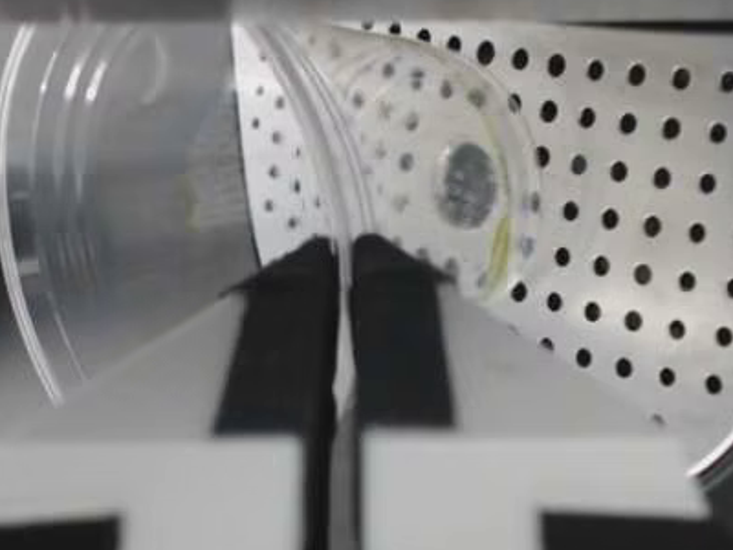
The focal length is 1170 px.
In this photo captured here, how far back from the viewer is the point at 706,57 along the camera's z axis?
0.650ft

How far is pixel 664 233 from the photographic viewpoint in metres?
0.207

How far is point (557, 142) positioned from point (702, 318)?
4.4cm

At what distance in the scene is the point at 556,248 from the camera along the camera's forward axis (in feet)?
0.737

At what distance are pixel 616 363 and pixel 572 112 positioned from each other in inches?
1.86

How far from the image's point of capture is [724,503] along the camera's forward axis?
0.763 ft

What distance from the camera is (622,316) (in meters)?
0.215

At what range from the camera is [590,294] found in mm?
219

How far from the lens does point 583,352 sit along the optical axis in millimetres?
225

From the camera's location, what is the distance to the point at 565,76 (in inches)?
8.64

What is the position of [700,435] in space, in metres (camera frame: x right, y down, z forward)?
(0.058, 0.028, 0.205)

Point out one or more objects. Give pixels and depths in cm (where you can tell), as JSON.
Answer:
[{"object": "cup wall", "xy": [132, 189]}, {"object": "tray", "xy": [662, 228], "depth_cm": 20.7}]

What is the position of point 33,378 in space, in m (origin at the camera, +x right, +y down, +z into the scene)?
(-0.132, 0.041, 0.459)
